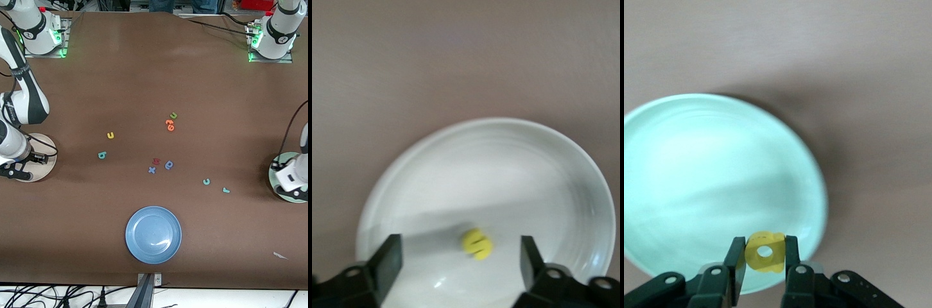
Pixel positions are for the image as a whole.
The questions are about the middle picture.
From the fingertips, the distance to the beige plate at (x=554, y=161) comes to 0.09 m.
